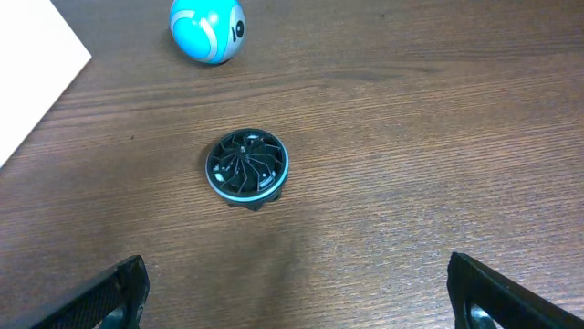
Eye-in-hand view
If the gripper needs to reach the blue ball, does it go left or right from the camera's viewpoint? left
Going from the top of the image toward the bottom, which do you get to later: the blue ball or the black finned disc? the black finned disc
